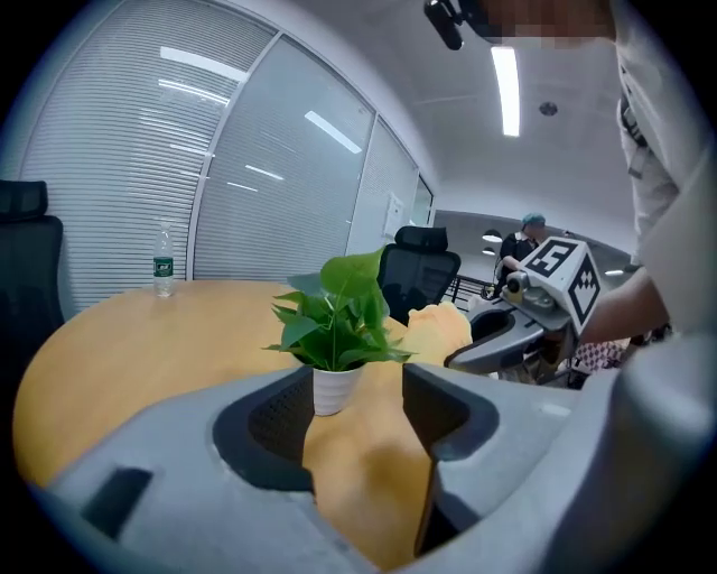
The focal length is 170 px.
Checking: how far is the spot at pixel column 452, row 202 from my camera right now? 275.4 cm.
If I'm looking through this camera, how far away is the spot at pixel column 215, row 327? 32.7 cm.
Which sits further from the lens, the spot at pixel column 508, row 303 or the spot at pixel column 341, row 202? The spot at pixel column 341, row 202.
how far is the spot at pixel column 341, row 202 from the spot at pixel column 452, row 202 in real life 253.7 cm.
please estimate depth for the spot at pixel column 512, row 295 16.4 cm.
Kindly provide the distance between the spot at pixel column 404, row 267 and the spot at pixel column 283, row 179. 93.0 cm.
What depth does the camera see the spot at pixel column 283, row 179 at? 89.4 cm.
